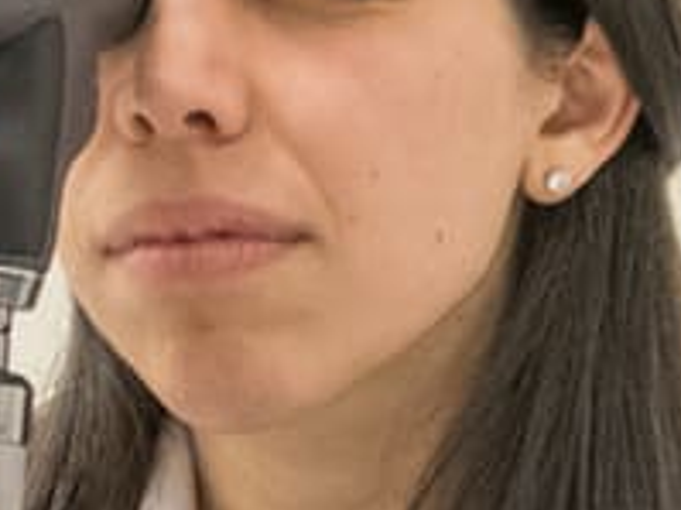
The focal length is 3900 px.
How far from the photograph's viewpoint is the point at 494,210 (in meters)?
1.51

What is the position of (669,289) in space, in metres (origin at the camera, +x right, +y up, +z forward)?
(0.13, -0.01, 1.59)

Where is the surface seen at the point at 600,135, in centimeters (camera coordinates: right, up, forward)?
(10, 5, 157)

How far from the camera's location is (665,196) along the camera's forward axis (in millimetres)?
1616

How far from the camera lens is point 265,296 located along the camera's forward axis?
144 centimetres

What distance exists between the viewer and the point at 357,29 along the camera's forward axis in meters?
1.47

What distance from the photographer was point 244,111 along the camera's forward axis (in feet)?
4.70

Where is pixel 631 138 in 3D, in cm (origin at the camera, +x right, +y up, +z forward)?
(12, 5, 159)

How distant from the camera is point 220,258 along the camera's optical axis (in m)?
1.44

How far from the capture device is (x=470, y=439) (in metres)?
1.55

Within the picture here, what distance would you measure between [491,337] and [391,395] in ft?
0.15

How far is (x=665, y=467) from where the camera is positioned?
1533 mm

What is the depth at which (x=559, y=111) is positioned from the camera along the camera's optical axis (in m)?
1.56

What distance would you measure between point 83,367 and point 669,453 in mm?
285
